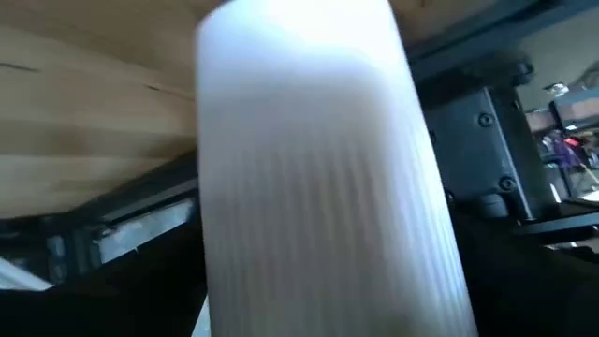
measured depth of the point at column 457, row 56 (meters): 0.116
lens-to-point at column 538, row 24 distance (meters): 0.104
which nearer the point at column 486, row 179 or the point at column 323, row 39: point at column 323, row 39
